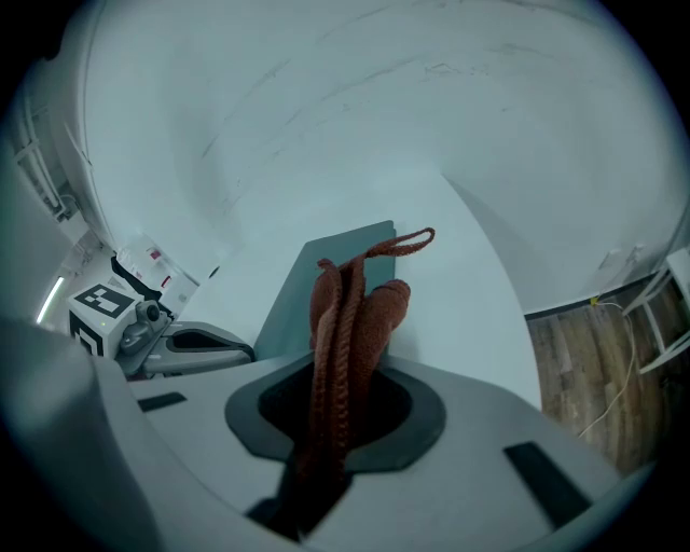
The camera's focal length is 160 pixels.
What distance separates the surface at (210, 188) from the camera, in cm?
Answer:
38.1cm, roughly.
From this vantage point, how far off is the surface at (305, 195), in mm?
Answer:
It's roughly 362mm from the lens.
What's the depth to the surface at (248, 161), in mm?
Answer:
It's about 311mm away.
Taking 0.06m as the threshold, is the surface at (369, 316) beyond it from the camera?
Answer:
Yes
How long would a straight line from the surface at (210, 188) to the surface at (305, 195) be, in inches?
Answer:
Around 12.8in.
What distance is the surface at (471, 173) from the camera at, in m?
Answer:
About 0.239m from the camera.
